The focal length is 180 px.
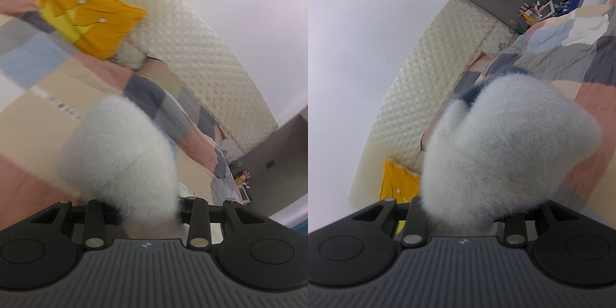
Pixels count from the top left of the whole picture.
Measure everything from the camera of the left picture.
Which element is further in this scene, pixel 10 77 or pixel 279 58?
pixel 279 58

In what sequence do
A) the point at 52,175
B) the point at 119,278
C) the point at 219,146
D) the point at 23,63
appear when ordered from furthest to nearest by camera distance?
the point at 219,146 > the point at 23,63 > the point at 52,175 > the point at 119,278

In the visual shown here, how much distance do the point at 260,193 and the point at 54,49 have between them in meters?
1.761

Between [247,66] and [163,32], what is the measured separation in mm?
584

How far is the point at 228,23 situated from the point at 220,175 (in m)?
0.907

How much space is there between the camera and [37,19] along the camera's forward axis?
0.451 metres

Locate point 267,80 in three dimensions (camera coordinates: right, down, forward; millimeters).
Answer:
(797, -502, 990)

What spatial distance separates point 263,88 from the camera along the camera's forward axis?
3.378 feet

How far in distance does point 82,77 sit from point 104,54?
269 millimetres

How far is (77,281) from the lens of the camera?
0.135 ft

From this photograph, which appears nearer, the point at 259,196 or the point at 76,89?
the point at 76,89

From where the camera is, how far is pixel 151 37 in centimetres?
80.8

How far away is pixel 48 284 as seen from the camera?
0.118ft

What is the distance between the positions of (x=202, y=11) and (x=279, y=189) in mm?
1464

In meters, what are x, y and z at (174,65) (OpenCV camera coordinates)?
(0.116, -0.491, 0.908)

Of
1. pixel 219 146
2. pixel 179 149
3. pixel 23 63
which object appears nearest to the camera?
pixel 23 63

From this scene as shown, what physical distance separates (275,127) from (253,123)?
24.4 centimetres

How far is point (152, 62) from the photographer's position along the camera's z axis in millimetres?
853

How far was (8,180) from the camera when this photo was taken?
24.4 centimetres

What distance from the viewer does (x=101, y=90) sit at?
0.593m

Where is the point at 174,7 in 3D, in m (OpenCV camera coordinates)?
(0.115, -0.772, 0.705)

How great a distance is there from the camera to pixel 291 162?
126.0 cm

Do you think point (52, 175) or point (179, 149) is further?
point (179, 149)
